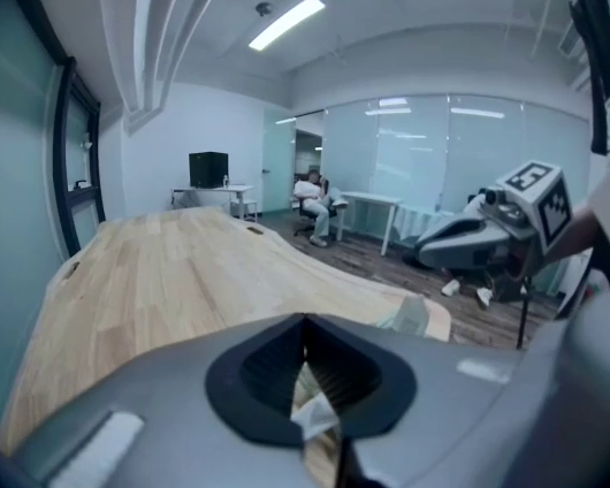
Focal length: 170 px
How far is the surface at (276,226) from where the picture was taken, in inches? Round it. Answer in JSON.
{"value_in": 130}

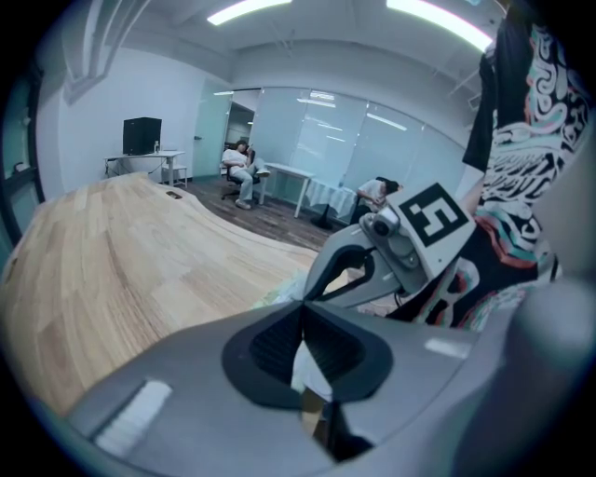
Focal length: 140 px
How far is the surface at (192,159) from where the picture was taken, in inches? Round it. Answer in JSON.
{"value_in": 100}

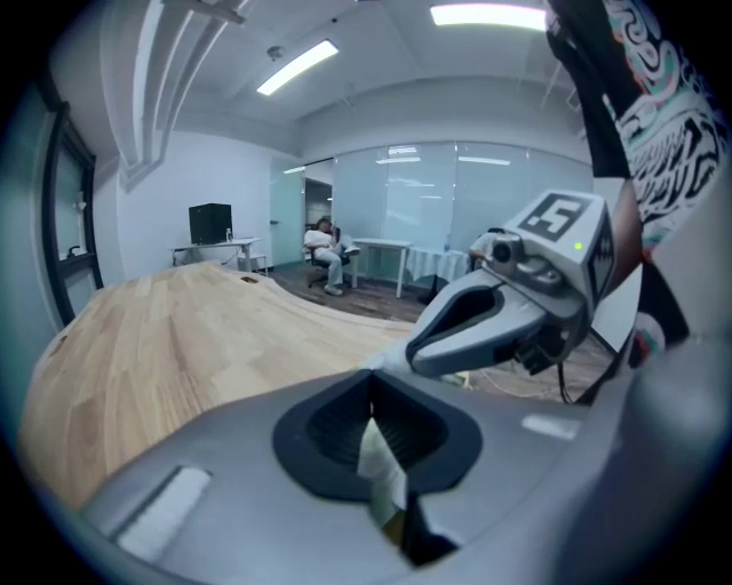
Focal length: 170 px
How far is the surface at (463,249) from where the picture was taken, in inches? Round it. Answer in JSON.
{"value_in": 95}

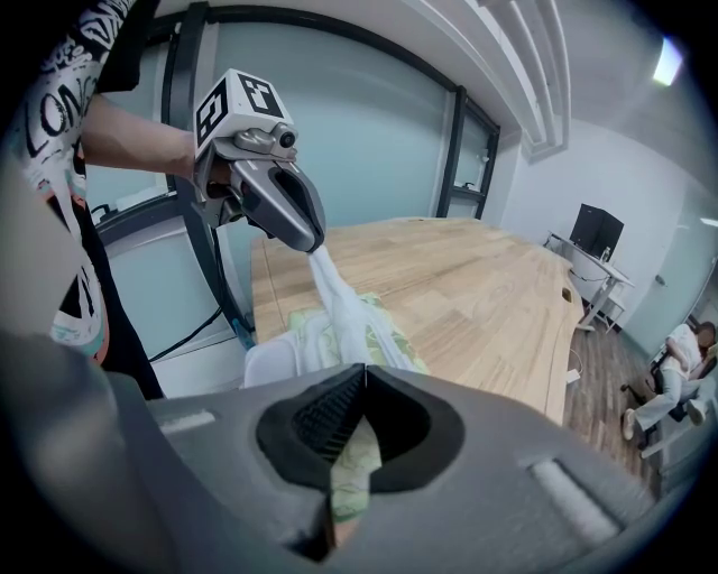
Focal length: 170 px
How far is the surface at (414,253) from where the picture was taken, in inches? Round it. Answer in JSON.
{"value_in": 17}

